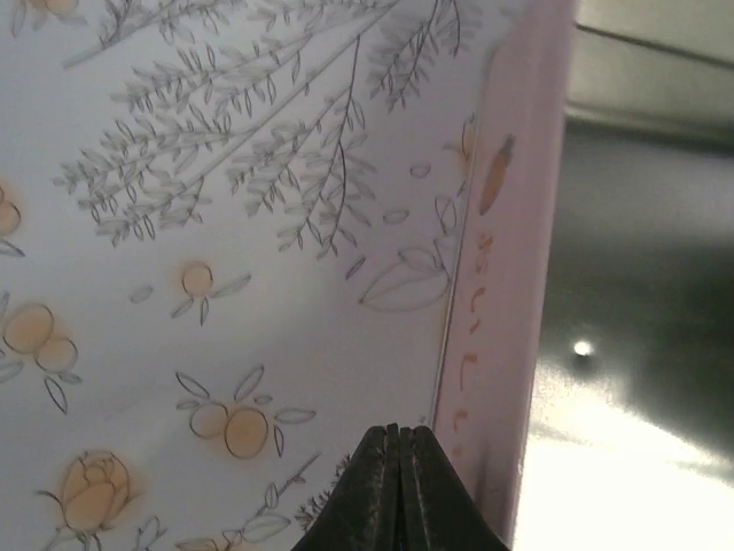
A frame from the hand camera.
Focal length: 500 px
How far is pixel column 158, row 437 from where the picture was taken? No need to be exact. 5 in
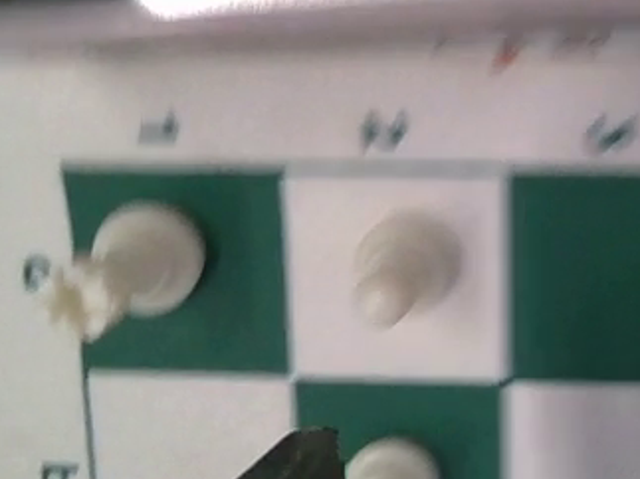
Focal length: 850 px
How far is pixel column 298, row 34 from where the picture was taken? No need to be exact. 6 in
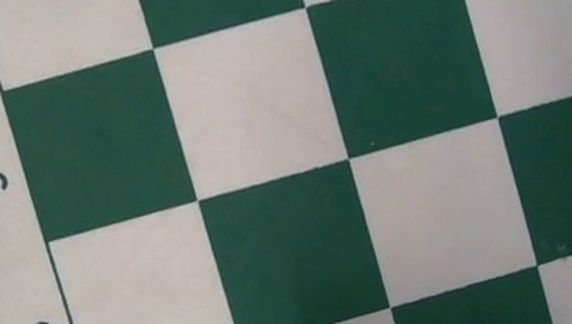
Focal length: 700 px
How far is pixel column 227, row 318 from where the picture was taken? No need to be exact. 7 in
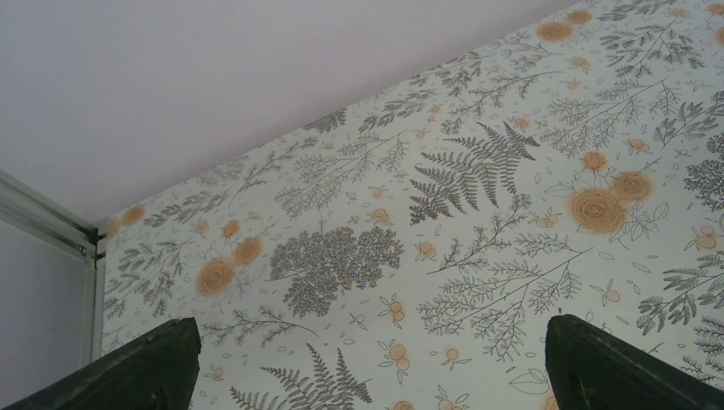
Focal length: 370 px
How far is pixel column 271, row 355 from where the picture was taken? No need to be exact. 12 in
